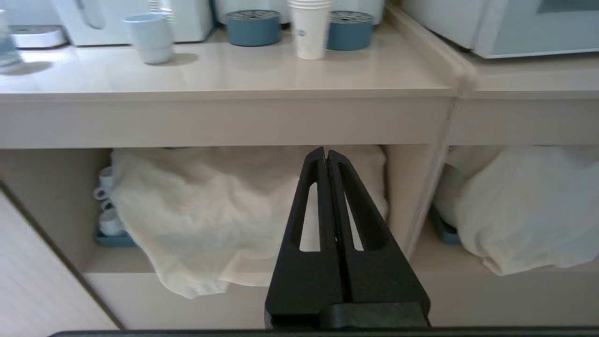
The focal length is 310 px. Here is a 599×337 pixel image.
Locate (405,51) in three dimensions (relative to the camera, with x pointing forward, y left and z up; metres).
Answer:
(0.593, -0.204, 0.231)

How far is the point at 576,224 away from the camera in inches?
29.25

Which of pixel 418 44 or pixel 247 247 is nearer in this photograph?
pixel 418 44

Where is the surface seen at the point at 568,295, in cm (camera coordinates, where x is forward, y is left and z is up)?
(84.3, -74.3, -34.8)

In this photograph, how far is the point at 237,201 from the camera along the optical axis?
29.38 inches

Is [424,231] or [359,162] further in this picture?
[424,231]

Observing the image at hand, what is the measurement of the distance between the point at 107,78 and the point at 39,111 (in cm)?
11.5

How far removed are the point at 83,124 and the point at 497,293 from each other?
1.046 meters

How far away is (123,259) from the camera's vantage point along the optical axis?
0.813m

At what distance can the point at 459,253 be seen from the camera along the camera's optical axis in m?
0.814

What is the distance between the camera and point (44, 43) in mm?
639

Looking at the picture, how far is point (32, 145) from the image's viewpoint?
53.2cm

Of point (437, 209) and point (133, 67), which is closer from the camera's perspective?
point (133, 67)

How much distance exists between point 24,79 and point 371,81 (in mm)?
580

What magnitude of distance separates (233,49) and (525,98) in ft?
1.725

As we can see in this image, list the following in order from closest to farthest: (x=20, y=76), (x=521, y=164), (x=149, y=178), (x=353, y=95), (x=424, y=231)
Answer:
(x=353, y=95), (x=20, y=76), (x=521, y=164), (x=149, y=178), (x=424, y=231)

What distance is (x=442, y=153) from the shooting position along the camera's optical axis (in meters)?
0.544

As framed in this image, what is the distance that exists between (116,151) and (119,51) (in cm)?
31.0

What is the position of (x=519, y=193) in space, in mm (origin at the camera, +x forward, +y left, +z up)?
(721, -520, -55)

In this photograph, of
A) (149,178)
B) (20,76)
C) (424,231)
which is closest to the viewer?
(20,76)

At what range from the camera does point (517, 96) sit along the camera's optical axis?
1.520ft

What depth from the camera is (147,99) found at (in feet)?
1.544

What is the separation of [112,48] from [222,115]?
355 millimetres
